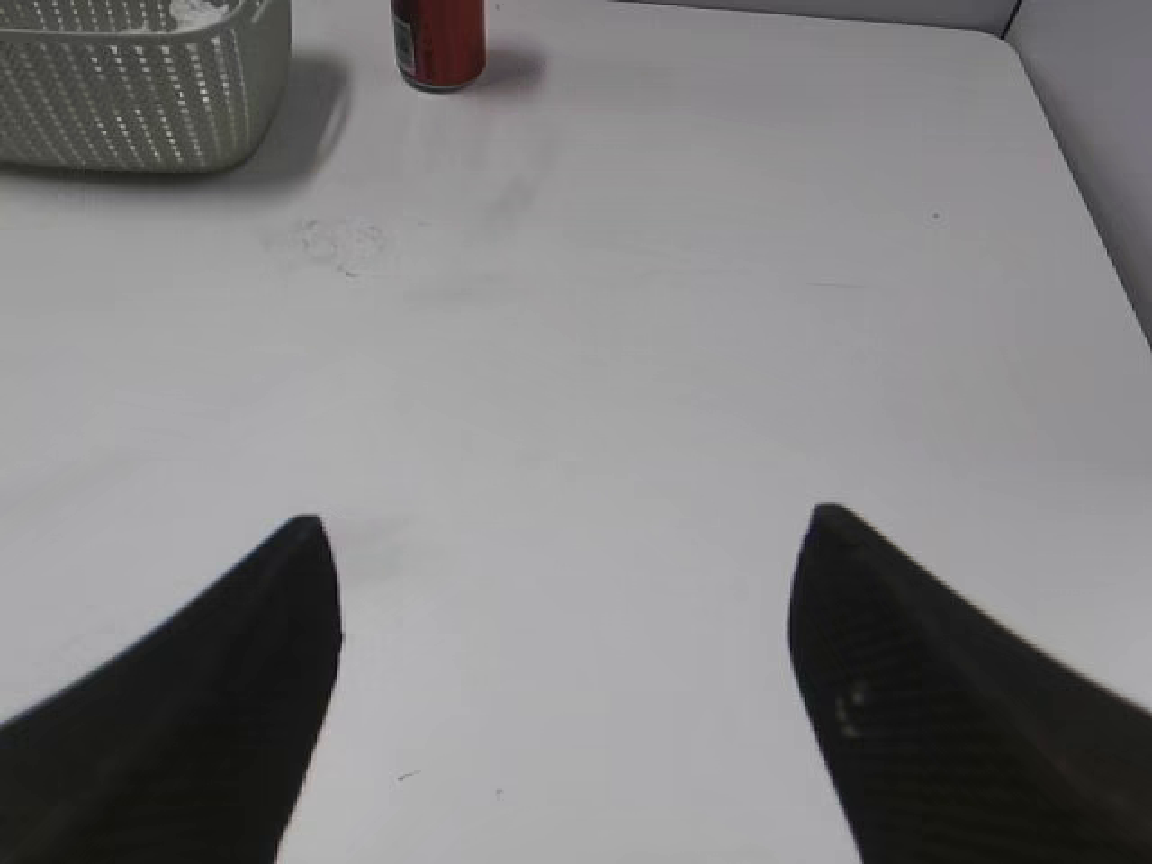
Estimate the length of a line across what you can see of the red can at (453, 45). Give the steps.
Physical size: about 5.3 cm
Edge pixels: (396, 45), (485, 45)
Apparent size = 485 - 396 = 89 px
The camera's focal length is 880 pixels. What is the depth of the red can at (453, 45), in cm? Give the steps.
Depth = focal length * physical size / apparent size = 880 * 5.3 / 89 = 52.4 cm
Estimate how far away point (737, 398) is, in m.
0.408
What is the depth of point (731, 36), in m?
0.601
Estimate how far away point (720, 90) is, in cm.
56.1
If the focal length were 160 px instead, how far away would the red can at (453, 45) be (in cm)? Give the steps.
Depth = focal length * physical size / apparent size = 160 * 5.3 / 89 = 9.5 cm
